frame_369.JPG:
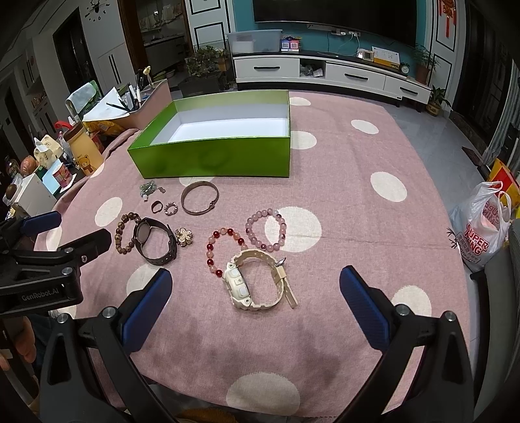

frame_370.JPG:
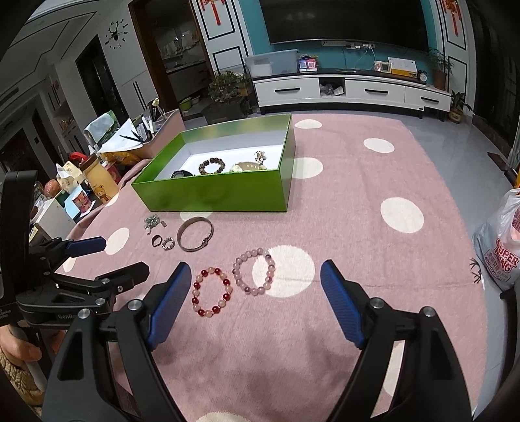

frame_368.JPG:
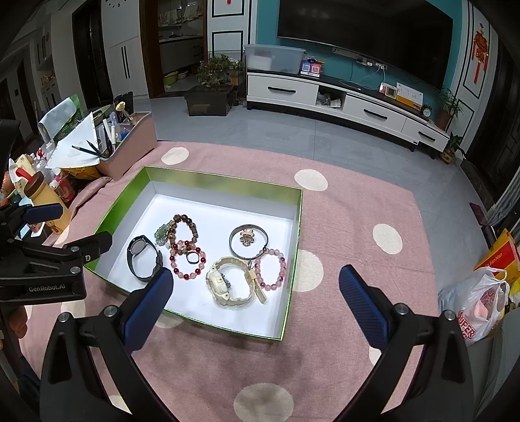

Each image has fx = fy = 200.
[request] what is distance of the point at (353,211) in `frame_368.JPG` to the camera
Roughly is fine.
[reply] 360 millimetres.
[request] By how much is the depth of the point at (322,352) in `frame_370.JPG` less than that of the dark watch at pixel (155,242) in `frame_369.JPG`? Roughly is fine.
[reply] 108 millimetres.
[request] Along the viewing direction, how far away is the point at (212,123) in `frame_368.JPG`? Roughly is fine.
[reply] 1528 millimetres.
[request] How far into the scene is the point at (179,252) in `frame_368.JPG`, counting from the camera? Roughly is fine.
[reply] 285 millimetres.
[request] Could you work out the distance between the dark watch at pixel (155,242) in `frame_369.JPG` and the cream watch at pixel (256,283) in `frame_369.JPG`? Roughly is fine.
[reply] 155 millimetres.
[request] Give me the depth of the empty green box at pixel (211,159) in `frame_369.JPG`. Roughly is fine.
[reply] 295 millimetres.
